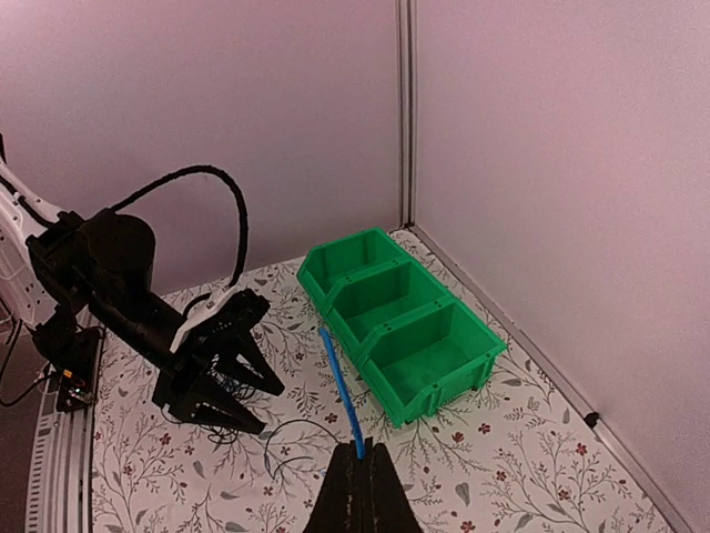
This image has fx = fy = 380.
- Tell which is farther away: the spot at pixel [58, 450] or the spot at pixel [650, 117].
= spot at pixel [58, 450]
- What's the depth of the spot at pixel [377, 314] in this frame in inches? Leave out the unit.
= 25.8
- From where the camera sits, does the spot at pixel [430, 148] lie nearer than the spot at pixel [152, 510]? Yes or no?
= No.
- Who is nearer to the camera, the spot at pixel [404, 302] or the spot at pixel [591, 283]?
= spot at pixel [591, 283]
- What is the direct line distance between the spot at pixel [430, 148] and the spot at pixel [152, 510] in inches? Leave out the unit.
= 31.5
